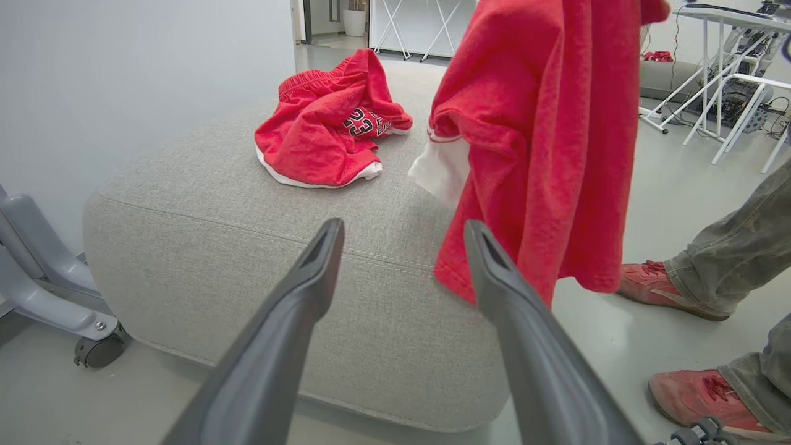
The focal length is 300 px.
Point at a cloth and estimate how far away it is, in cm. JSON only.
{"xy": [336, 112], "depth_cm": 32.9}
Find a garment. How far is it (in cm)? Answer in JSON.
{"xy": [734, 257], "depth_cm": 58.0}
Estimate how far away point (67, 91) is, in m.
0.49
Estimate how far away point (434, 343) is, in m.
0.27
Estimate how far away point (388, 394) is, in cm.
31.9
